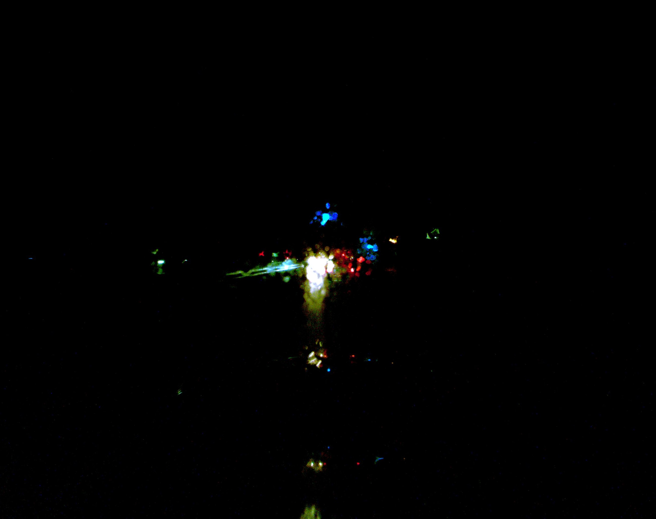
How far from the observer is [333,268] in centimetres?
1258

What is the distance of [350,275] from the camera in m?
12.6

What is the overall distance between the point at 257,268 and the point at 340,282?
3646 centimetres

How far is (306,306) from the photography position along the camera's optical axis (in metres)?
7.99

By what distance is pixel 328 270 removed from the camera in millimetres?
12616

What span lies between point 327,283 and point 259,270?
118 ft

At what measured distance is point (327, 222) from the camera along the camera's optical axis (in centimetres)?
2294

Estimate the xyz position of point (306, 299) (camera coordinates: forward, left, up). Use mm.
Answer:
(9286, 971, -1534)

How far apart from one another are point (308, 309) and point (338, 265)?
5301 millimetres

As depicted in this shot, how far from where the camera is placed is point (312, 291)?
11150 mm

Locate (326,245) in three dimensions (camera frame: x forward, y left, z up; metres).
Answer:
(12.70, 0.32, 0.64)

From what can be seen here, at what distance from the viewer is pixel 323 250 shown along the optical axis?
1258cm

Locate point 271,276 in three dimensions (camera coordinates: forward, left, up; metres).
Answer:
(46.50, 11.58, -3.52)

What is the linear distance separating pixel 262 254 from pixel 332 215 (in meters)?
26.9

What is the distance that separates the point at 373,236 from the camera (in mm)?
23003

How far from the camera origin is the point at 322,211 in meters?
22.9
